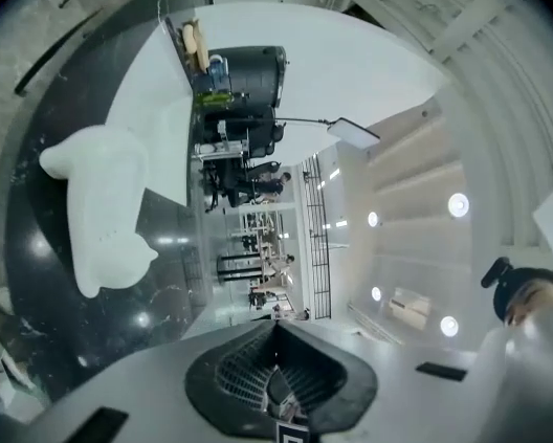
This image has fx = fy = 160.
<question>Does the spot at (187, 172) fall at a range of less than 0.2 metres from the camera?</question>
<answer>No.</answer>
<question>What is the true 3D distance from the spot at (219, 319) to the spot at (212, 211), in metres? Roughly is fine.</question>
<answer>1.81 metres.</answer>
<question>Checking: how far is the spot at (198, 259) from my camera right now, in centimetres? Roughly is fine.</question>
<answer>44 centimetres.</answer>
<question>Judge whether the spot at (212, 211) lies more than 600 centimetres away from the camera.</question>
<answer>No.</answer>
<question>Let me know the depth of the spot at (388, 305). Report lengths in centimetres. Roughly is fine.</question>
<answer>476 centimetres.</answer>
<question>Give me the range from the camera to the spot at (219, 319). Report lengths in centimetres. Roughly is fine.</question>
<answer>216 centimetres.</answer>
